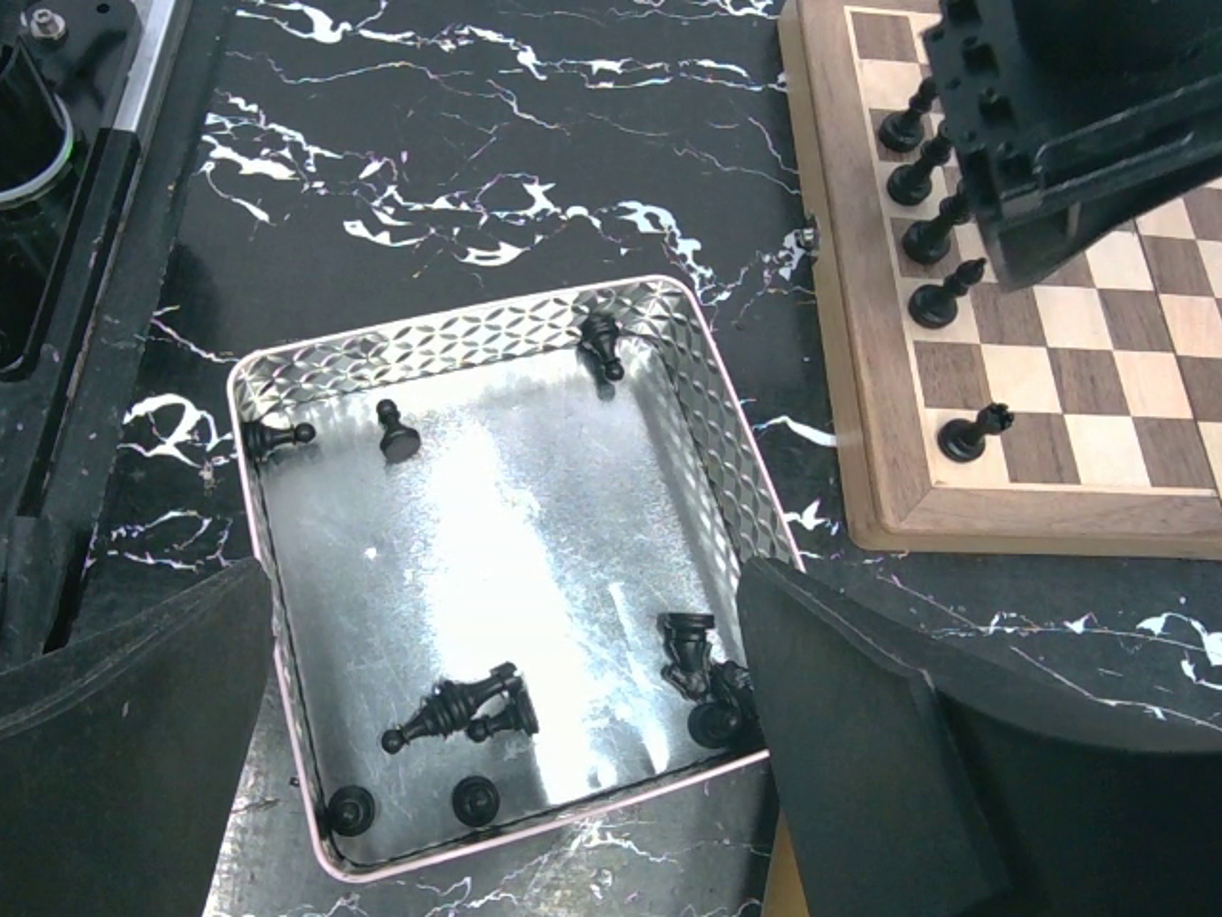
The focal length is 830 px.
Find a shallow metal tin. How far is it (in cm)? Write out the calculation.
Location: (575, 514)
Opposite edges: (473, 307), (580, 816)
Apparent size = √((580 - 473)² + (816 - 307)²) = 520 px
Real size ≈ 18.2 cm
Distance = focal length × real size / apparent size = 830 × 18.2 / 520 = 29.1 cm
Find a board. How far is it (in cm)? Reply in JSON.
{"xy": [1150, 358], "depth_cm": 34.8}
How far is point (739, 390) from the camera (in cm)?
35.2
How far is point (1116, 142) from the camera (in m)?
0.209
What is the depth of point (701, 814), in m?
0.291
